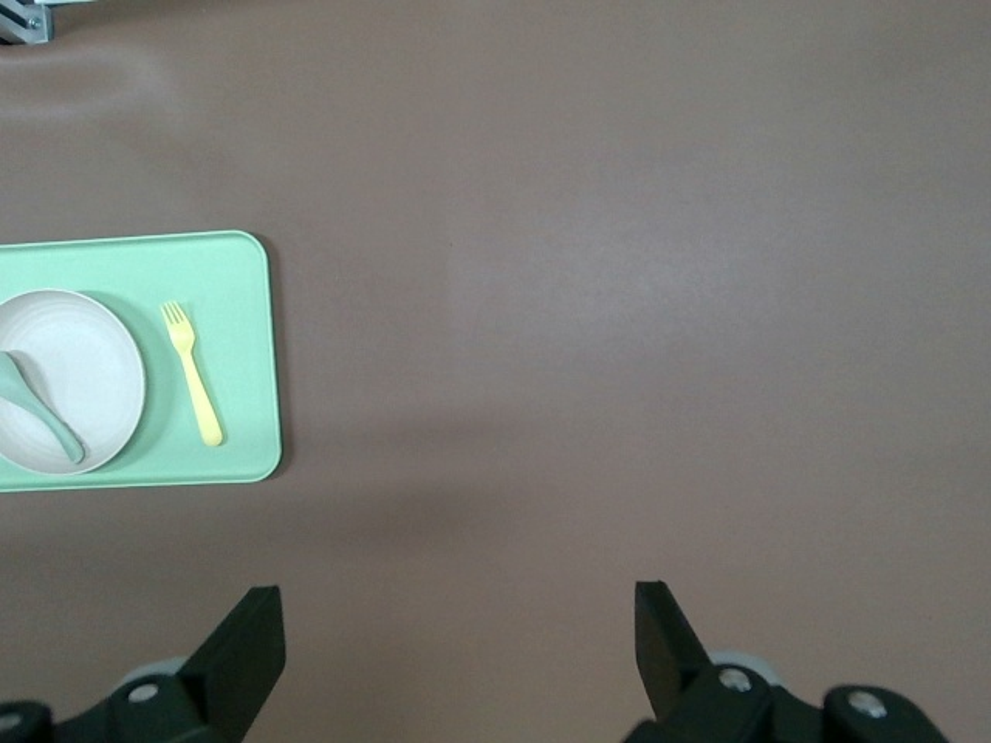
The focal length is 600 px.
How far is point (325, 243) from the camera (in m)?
0.625
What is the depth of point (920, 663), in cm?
61.8
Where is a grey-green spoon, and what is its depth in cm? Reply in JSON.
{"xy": [16, 390], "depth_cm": 62.4}
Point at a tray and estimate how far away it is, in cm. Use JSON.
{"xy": [214, 271], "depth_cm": 63.1}
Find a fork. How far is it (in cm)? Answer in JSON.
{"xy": [180, 328], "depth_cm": 63.6}
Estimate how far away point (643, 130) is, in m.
0.600
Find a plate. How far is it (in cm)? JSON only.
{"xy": [78, 355], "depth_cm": 64.0}
